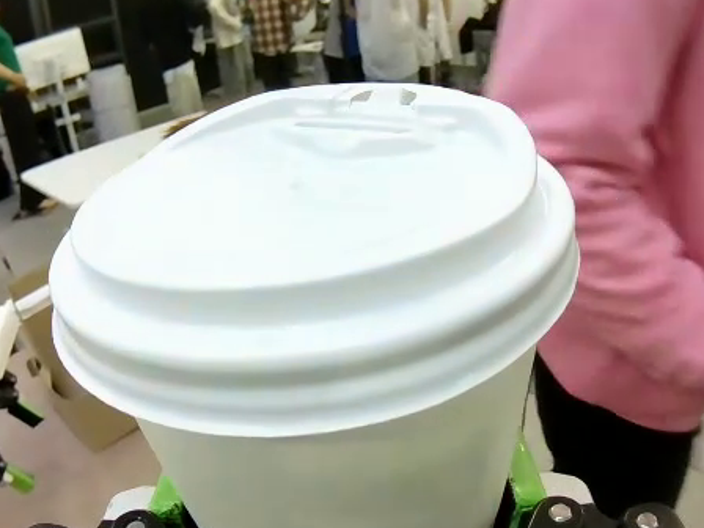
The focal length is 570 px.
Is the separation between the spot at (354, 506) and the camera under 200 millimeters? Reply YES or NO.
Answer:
YES
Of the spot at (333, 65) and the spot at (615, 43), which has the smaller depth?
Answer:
spot at (615, 43)
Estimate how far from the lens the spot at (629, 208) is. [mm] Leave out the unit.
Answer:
370
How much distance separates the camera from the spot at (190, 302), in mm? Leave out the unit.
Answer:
61
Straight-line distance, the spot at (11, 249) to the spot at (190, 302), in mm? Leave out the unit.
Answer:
4045
